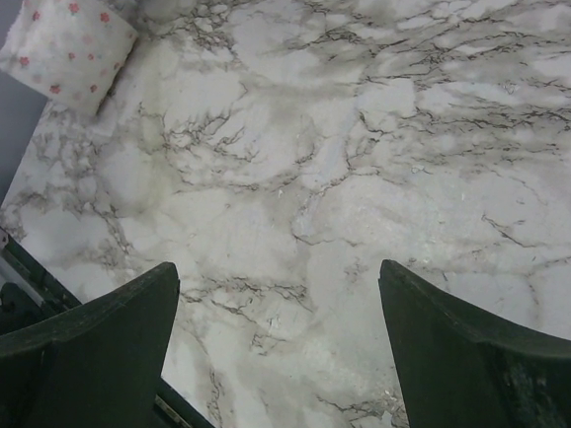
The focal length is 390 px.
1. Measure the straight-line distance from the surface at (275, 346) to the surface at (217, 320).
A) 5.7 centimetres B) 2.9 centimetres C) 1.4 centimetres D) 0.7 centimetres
A
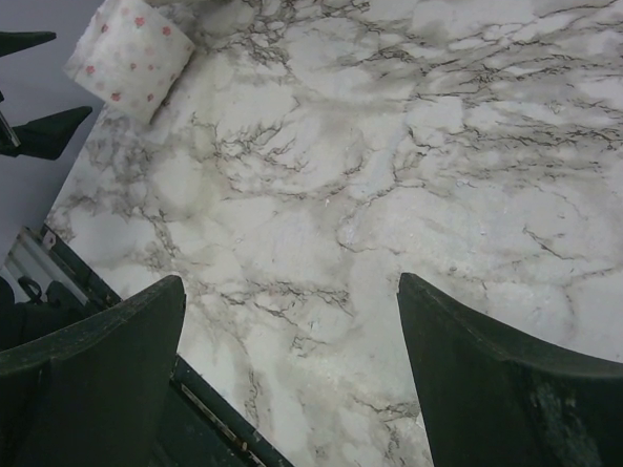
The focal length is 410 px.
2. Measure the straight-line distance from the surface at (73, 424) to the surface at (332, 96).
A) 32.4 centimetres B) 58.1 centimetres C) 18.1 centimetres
A
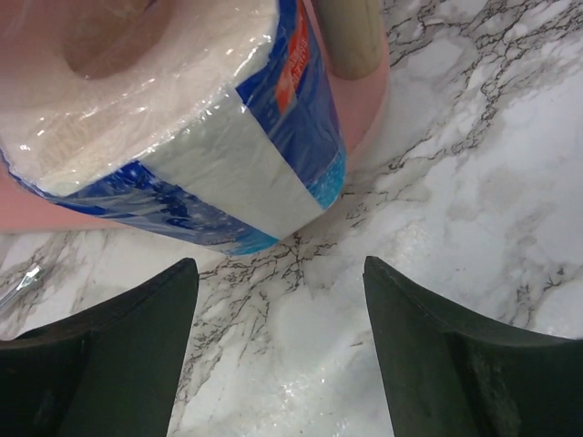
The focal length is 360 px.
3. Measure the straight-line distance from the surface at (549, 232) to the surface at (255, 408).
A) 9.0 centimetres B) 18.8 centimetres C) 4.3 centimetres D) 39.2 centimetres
B
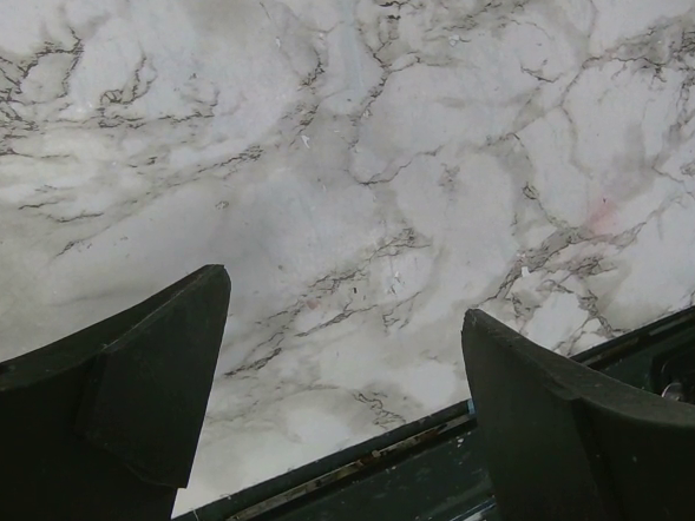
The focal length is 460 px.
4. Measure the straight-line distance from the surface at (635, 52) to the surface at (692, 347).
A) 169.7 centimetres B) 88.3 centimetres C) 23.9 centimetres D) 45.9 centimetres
C
